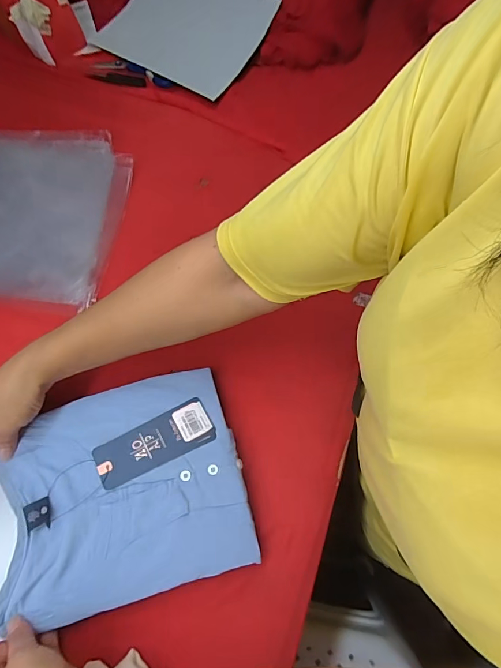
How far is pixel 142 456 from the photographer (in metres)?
0.39

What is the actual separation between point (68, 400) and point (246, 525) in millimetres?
232

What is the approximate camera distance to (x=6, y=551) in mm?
350

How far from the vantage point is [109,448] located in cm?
39.0

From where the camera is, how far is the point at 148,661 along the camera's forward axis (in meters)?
0.34

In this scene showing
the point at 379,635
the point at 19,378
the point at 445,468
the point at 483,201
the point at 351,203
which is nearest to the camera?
the point at 483,201

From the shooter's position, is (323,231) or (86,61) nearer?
(323,231)

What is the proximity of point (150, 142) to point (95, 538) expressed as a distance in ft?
1.71

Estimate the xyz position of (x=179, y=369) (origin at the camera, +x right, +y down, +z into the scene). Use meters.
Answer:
(-0.079, 0.041, 0.431)

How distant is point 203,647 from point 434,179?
421mm

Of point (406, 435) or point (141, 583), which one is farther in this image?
point (141, 583)

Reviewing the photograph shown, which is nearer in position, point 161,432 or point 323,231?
point 323,231

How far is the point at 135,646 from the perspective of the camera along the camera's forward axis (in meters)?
0.35

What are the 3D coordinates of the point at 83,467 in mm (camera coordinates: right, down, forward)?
(-167, 135, 381)

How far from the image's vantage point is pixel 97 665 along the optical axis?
0.34m

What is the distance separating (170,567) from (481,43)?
0.43m

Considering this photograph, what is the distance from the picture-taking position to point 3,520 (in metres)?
0.36

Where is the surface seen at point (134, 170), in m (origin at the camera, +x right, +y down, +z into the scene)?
(-0.161, -0.226, 0.554)

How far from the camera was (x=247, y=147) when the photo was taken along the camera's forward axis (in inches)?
23.42

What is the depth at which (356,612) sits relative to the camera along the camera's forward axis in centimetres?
59.6

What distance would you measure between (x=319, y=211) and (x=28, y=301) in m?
0.40

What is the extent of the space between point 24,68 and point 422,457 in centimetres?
77.6

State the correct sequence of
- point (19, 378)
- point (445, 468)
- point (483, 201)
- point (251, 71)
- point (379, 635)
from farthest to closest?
point (251, 71) > point (379, 635) > point (19, 378) > point (445, 468) > point (483, 201)
